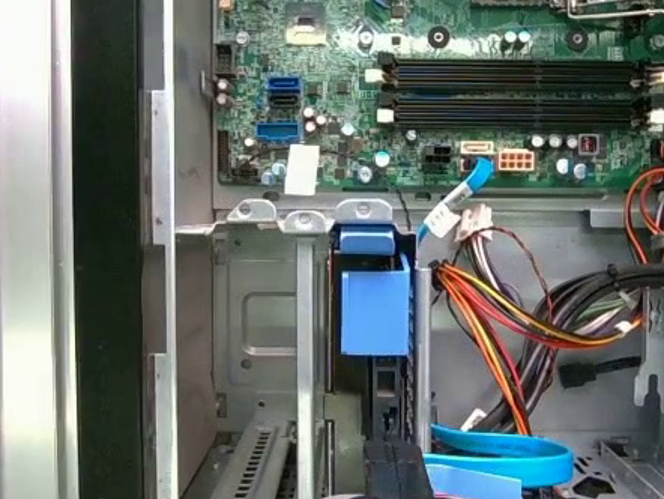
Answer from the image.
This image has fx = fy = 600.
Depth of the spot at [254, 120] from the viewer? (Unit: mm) Measured from the camera, the spot at [254, 120] is 320 mm away.
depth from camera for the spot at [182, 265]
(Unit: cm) Relative to the camera, the spot at [182, 265] sits at a depth of 27.6 cm.
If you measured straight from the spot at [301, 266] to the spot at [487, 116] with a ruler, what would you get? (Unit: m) As the crow flies, the spot at [301, 266] to the spot at [487, 116] is 0.173 m.
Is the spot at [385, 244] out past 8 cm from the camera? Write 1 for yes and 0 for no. 1
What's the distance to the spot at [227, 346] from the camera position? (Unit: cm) The distance between the lens and the spot at [227, 346] is 34.3 cm.
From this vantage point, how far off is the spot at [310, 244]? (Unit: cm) In camera coordinates, the spot at [310, 244] has a depth of 18.6 cm.
